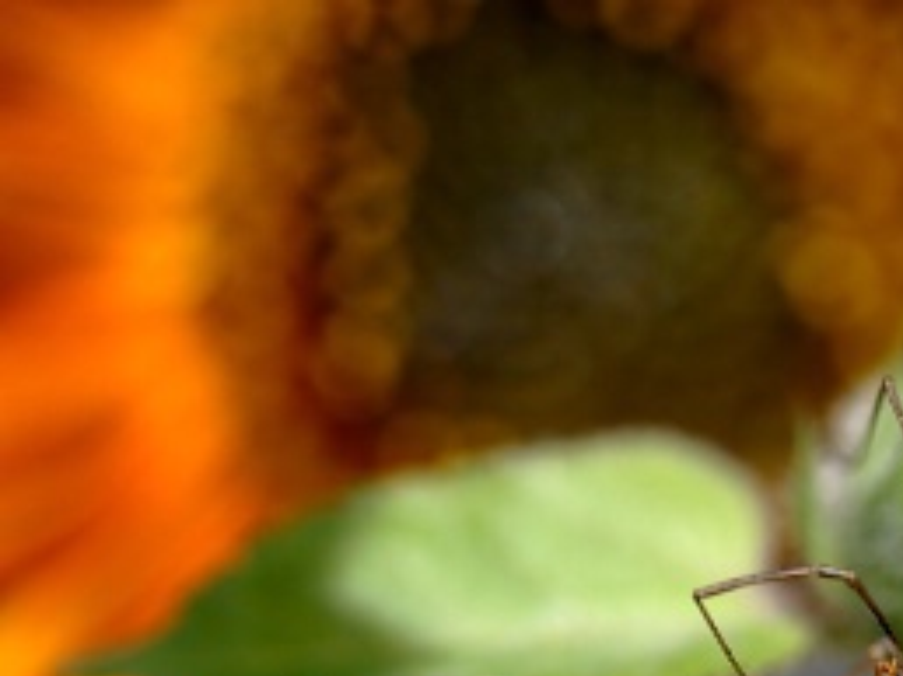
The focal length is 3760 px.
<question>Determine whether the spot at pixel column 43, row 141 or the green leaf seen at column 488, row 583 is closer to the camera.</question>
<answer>The green leaf seen at column 488, row 583 is closer to the camera.</answer>
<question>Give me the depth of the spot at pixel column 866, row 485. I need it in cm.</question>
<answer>That's 13.3 cm.</answer>
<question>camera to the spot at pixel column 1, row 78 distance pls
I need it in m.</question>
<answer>0.174 m.</answer>
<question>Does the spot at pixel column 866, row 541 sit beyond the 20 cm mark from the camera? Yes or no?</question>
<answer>No.</answer>
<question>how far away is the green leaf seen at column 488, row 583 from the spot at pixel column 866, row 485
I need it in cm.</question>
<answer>roughly 1.4 cm</answer>
